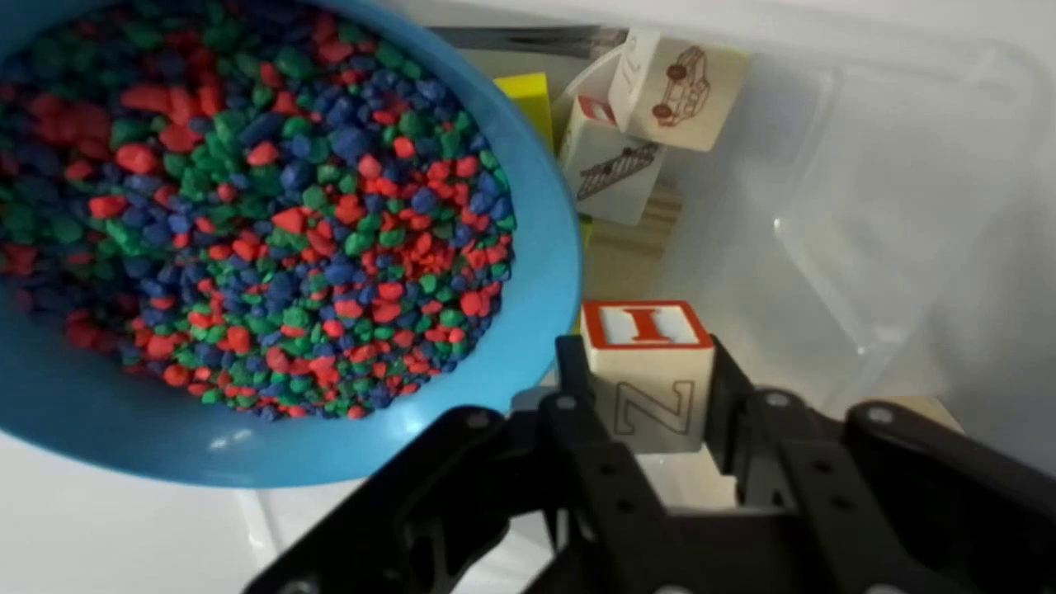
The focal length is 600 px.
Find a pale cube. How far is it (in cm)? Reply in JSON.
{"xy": [652, 405], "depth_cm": 14.8}
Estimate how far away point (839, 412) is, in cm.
36.0
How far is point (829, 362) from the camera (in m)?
0.331
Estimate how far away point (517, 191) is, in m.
0.180
